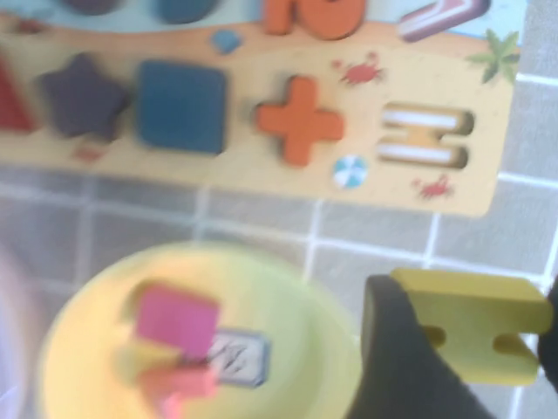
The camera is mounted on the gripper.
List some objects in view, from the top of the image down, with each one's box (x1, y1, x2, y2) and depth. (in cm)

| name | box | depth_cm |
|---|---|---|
| wooden puzzle board | [0, 22, 513, 216] | 20.4 |
| blue square block | [212, 30, 242, 55] | 20.6 |
| purple star block | [38, 53, 128, 141] | 20.9 |
| blue square block | [136, 61, 227, 154] | 20.5 |
| orange plus-shaped block | [256, 76, 344, 167] | 20.4 |
| orange number block | [377, 103, 474, 168] | 20.8 |
| yellow plate | [37, 244, 361, 419] | 20.8 |
| magenta block | [136, 285, 219, 361] | 21.8 |
| blue square block | [208, 329, 271, 388] | 23.1 |
| pink plastic toy | [139, 365, 217, 419] | 22.7 |

